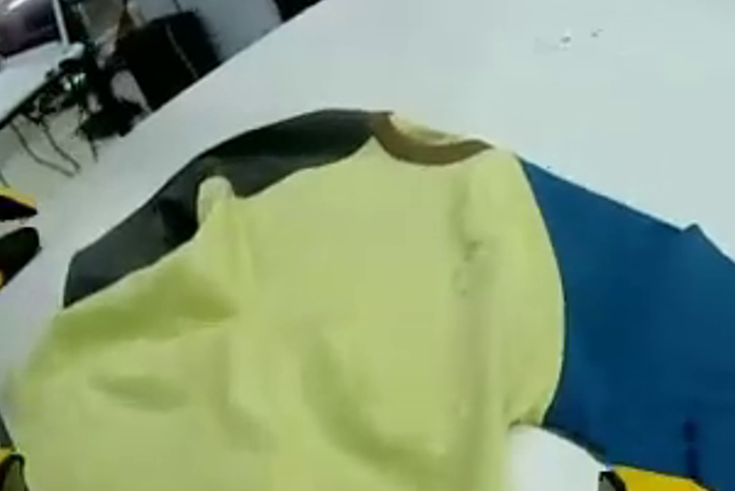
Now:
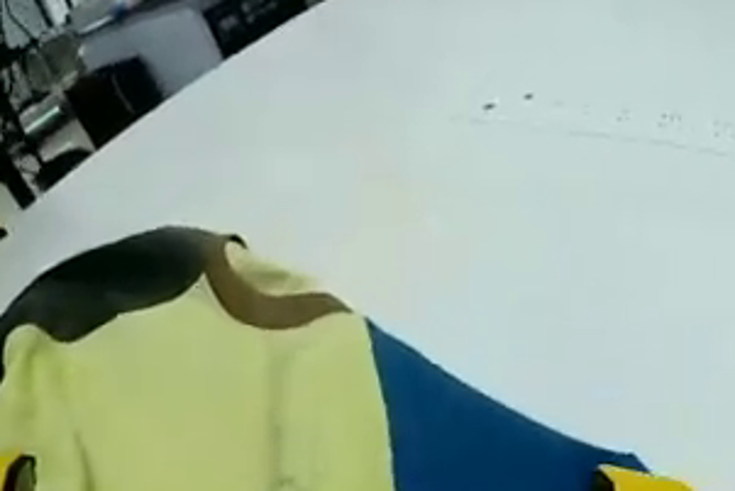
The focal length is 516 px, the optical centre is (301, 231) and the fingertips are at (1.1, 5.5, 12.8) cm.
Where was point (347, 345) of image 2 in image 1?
[502, 169]
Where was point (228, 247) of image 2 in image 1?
[391, 118]
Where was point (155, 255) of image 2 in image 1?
[319, 130]
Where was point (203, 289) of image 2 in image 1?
[373, 147]
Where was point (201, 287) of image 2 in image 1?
[371, 146]
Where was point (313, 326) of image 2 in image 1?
[472, 160]
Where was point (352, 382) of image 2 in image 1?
[508, 191]
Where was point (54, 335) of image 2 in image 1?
[235, 191]
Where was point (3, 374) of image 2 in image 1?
[198, 217]
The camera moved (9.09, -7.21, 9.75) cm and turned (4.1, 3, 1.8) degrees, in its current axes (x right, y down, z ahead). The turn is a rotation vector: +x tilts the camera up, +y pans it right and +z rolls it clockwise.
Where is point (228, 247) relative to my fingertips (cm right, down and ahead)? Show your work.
Match in image 1: (391, 118)
Lens distortion: small
With the camera's turn undone = (391, 118) rotated by (-4.1, -3, -1.8) degrees = (359, 155)
Disparity in x = 359 − 228 = 131 px
Pixels from centre = 359 − 301 = 58 px
Depth = (focal length × move right − pixels from centre × move ahead) ÷ disparity = (516 × 9.09 − 58 × 9.75) ÷ 131 = (4690.44 − 565.5) ÷ 131 = 4124.94 ÷ 131 = 31.5 cm
Right of the camera = (x − centre x) × depth ÷ focal length = (228 − 301) × 31.5 ÷ 516 = -4.5 cm
Down from the camera = (y − centre y) × depth ÷ focal length = (247 − 231) × 31.5 ÷ 516 = 1.0 cm
From the fingertips = (right, down, depth) − fingertips = (-4.5, 1.0, 31.5) − (1.1, 5.5, 12.8) = (-5.6, -4.5, 18.7) cm
Between the fingers? no
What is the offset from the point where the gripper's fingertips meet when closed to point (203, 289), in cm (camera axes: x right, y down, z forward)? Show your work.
Match in image 1: (373, 147)
Lens distortion: small
With the camera's turn undone = (373, 147) rotated by (-4.1, -3, -1.8) degrees = (343, 183)
Disparity in x = 343 − 203 = 140 px
Pixels from centre = 343 − 301 = 42 px
Depth = (focal length × move right − pixels from centre × move ahead) ÷ disparity = (516 × 9.09 − 42 × 9.75) ÷ 140 = (4690.44 − 409.5) ÷ 140 = 4280.94 ÷ 140 = 30.6 cm
Right of the camera = (x − centre x) × depth ÷ focal length = (203 − 301) × 30.6 ÷ 516 = -5.8 cm
Down from the camera = (y − centre y) × depth ÷ focal length = (289 − 231) × 30.6 ÷ 516 = 3.4 cm
From the fingertips = (right, down, depth) − fingertips = (-5.8, 3.4, 30.6) − (1.1, 5.5, 12.8) = (-6.9, -2.1, 17.8) cm
Between the fingers? no
